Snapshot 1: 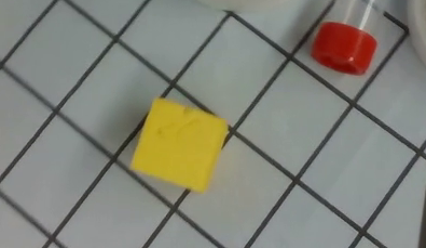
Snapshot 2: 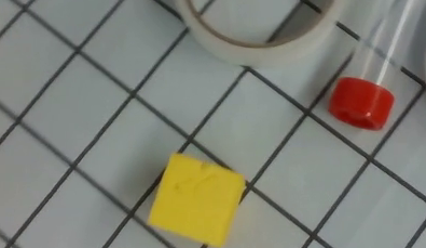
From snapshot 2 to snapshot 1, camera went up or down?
down
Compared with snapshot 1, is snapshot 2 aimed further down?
no
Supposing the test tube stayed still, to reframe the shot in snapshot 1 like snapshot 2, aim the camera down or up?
up
